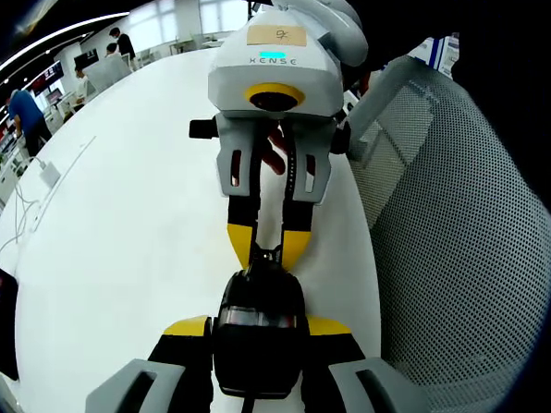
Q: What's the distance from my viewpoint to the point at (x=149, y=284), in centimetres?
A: 15 centimetres or so.
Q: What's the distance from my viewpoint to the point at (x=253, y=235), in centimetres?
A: 15 centimetres or so.
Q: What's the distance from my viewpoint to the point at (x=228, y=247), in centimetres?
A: 18 centimetres or so.
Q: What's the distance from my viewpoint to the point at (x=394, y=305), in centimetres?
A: 16 centimetres or so.
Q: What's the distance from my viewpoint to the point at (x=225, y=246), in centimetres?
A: 18 centimetres or so.
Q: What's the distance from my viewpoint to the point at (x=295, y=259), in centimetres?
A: 16 centimetres or so.
